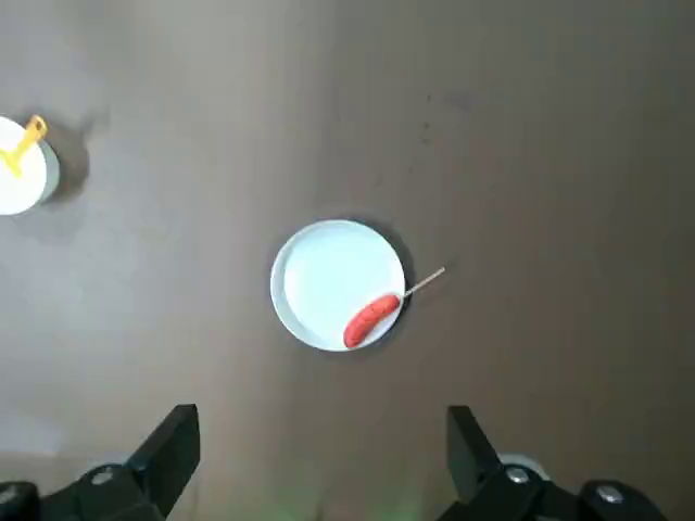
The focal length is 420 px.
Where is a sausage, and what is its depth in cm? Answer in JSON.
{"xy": [380, 308], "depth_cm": 57.1}
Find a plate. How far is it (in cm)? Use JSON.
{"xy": [333, 266], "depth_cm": 58.6}
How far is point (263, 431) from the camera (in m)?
0.634
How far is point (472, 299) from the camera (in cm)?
60.0
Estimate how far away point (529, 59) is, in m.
0.544
